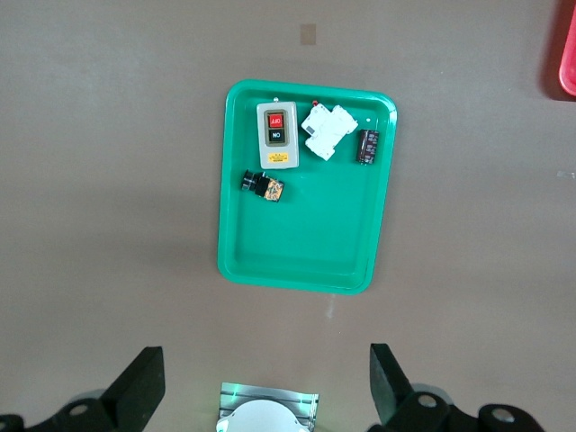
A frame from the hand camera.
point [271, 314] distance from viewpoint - 0.64m
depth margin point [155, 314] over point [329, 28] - 0.13m
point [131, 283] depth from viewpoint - 0.64m
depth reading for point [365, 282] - 0.59m
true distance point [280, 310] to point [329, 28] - 0.48m
